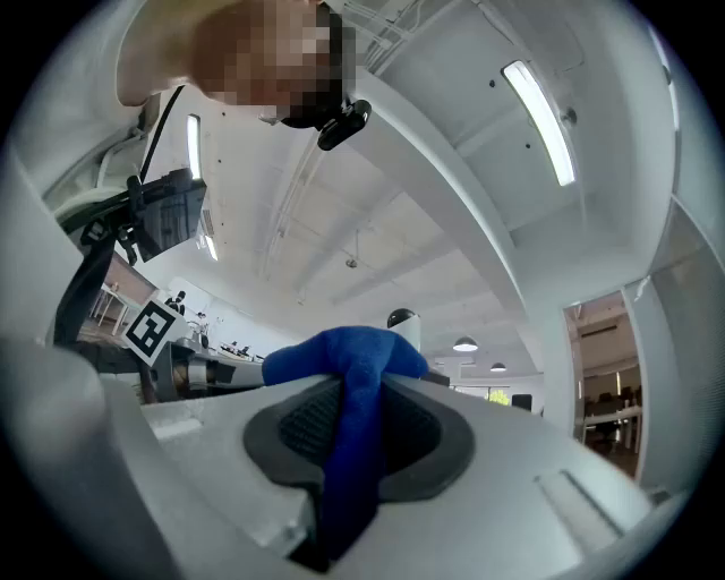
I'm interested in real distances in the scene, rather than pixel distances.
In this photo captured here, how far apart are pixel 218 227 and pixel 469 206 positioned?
498.7 cm

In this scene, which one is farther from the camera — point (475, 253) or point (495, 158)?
point (495, 158)

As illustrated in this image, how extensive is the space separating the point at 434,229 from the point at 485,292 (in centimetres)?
180.8

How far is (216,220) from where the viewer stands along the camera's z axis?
10.353 ft

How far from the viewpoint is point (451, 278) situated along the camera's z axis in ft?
10.45

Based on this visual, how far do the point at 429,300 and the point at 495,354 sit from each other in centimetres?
349.9

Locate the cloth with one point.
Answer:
(350,374)

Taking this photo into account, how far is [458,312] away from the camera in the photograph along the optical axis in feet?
12.75

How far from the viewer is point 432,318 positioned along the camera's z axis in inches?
176.36

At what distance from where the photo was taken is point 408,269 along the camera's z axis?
333.3 cm

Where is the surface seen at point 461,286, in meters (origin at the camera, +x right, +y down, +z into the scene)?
(2.022, -0.062, 3.240)

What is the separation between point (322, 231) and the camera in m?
3.15

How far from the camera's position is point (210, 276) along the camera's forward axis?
4.37 meters

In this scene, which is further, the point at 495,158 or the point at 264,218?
the point at 264,218

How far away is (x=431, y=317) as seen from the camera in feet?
14.60

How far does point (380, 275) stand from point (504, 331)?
3681 mm

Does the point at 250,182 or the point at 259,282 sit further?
the point at 259,282

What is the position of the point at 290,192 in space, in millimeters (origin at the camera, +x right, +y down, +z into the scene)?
(-1122, -1501, 2327)
